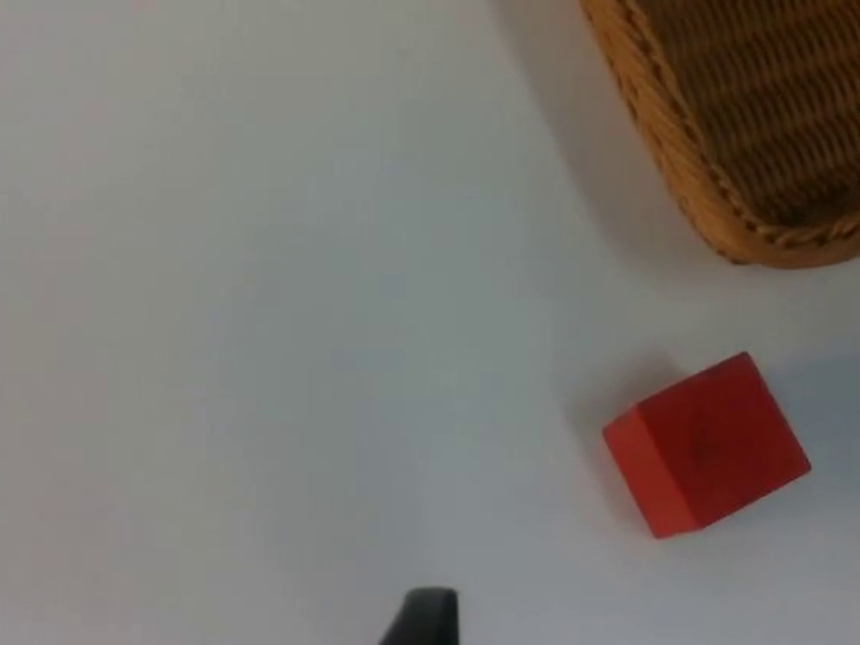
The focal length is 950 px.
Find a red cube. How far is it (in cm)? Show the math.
Position in the image: (708, 443)
Endpoints: (629, 487), (780, 408)
Size in pixels = sqrt((780 - 629)^2 + (487 - 408)^2) = 170 px
Real size: about 6.4 cm
Distance = focal length * real size / size in pixels = 950 * 6.4 / 170 = 35.8 cm
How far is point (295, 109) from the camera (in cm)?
39.6
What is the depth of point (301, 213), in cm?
38.5
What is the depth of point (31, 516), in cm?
34.2
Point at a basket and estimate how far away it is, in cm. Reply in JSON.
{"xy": [809, 125], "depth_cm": 41.4}
